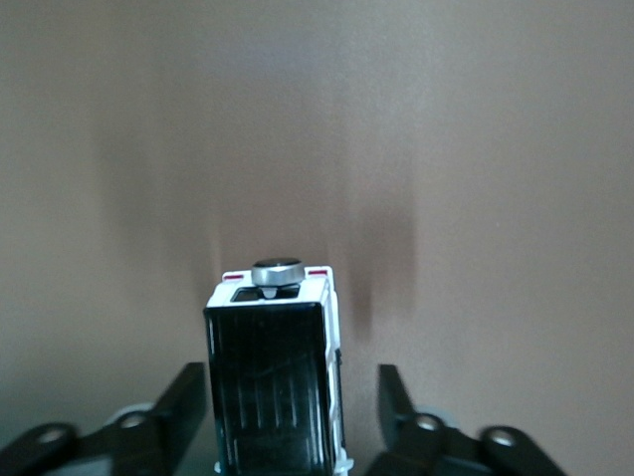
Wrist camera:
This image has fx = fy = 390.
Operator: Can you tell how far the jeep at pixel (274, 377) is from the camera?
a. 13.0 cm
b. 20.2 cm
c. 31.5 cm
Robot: a.
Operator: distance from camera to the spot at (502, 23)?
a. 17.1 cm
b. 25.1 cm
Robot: a.
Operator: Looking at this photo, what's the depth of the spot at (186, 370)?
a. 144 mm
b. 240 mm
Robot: a.
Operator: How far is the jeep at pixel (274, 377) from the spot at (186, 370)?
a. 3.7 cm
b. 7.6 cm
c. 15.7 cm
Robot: a.
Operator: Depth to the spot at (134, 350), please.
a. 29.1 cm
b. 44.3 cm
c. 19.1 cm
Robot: c.
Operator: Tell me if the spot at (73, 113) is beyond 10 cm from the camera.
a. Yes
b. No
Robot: a.
